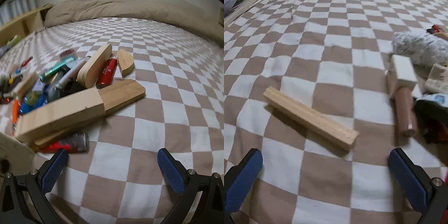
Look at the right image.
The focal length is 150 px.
> Depth reading at the checkered bedspread at [326, 18]? Tell me briefly.
It's about 268 mm away.
> I want to know how far the wooden bar at [310, 118] is from the camera. Tell me briefly.
The wooden bar at [310, 118] sits about 125 mm away.
> Give your best guess for how wide the wooden bar at [310, 118] is. Tell me briefly.
I'd put it at 17 mm.
